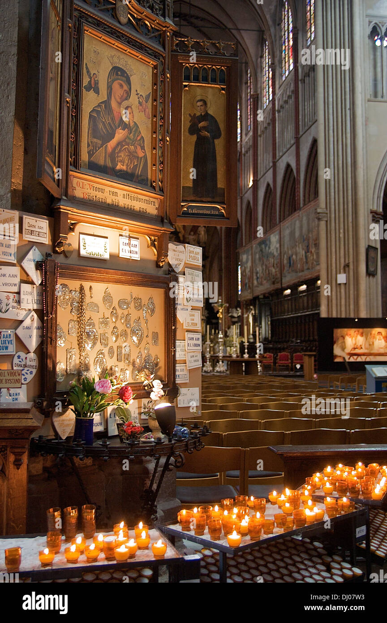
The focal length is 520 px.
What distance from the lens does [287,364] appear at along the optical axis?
21.6 m

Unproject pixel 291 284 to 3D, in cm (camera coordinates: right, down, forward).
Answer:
(438, -121, 2300)

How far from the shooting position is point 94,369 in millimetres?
3910

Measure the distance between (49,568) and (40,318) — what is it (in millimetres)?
1849

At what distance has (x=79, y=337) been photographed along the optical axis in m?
3.84

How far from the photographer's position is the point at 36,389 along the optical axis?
3.59 metres

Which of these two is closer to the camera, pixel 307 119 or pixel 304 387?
pixel 304 387

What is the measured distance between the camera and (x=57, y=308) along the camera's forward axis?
3.72 meters

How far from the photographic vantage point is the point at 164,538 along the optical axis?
2.51m

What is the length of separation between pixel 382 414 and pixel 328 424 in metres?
1.40

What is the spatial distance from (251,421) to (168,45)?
3.72 m

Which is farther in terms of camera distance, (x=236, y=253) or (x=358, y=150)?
(x=236, y=253)

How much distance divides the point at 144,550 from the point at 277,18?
2865 cm

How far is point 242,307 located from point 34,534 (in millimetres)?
29131

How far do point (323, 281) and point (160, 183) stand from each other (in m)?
15.8

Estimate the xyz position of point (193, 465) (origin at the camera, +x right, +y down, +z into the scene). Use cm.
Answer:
(0, 119, 399)

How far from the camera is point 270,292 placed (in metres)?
26.0

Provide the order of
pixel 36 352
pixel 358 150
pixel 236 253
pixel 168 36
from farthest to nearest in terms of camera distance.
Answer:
pixel 236 253 > pixel 358 150 > pixel 168 36 > pixel 36 352

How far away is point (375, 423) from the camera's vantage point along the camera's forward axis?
225 inches

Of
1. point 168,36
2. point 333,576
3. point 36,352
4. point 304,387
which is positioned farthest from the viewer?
point 304,387

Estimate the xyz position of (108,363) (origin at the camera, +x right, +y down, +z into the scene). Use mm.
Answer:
(-662, 405, 4008)

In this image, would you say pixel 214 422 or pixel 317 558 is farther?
pixel 214 422

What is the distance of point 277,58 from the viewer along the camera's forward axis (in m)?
26.0
